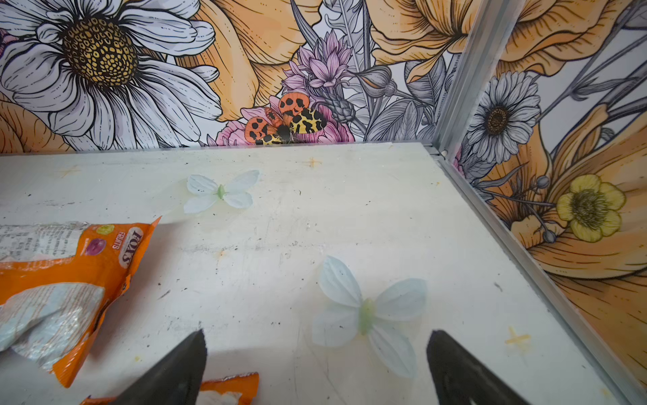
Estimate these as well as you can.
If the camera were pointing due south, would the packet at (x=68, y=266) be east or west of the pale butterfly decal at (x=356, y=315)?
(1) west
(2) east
2
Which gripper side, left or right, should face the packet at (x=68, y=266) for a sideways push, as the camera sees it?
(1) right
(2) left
2
